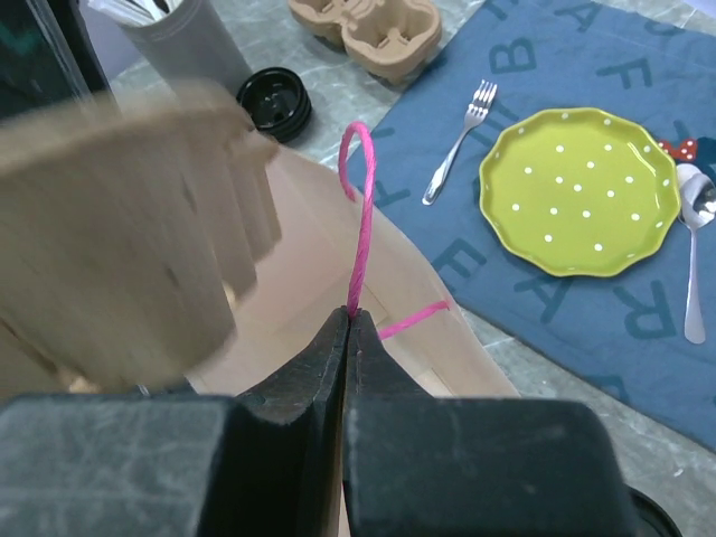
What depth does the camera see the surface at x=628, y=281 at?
It's about 17.1 inches away.

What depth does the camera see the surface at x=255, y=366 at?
It's about 19.0 inches away.

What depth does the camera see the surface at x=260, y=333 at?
It's about 19.4 inches away.

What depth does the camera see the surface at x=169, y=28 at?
It's about 18.5 inches away.

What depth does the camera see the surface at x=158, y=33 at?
It's about 18.6 inches away.

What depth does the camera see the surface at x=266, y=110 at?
It's about 21.8 inches away.

